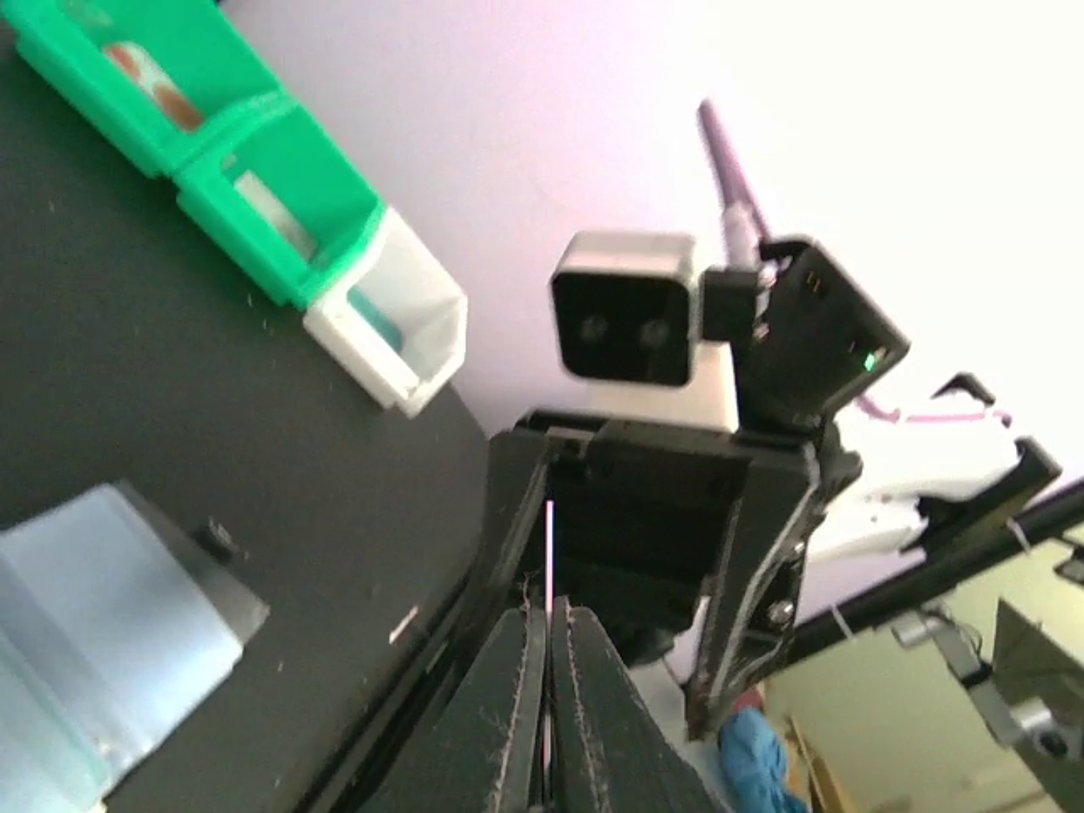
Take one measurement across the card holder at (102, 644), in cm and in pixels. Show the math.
Real span ≈ 11.6 cm
Opposite edges: (133, 490), (133, 768)
Apparent span = 768 − 490 = 278 px
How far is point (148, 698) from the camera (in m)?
0.250
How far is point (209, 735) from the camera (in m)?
0.273
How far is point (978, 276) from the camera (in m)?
0.670
